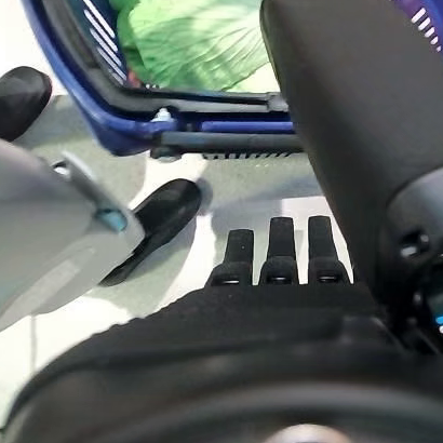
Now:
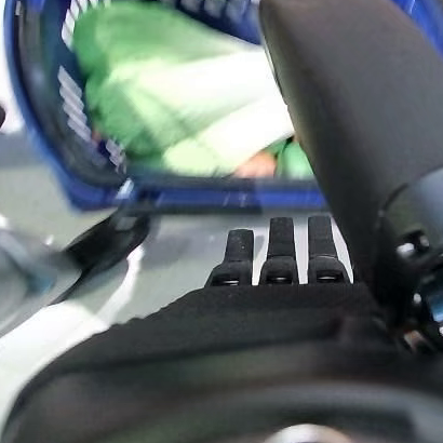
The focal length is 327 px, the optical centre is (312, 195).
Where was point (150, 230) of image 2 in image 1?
[207, 202]
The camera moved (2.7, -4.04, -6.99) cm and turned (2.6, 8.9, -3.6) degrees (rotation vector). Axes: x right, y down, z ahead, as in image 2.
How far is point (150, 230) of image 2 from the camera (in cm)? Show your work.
Match in image 1: (207, 202)
Lens distortion: small
With the camera's turn undone = (207, 202) rotated by (-2.6, -8.9, 3.6) degrees = (147, 209)
Disparity in y = 209 - 230 = -21 px
Pixels from centre = 209 - 195 = 14 px
Depth = (focal length * move down - pixels from centre * move ahead) / disparity = (327 * (-4.04) - 14 * (-6.99)) / (-21) = (-1321.08 - (-97.86)) / (-21) = -1223.22 / (-21) = 58.2 cm
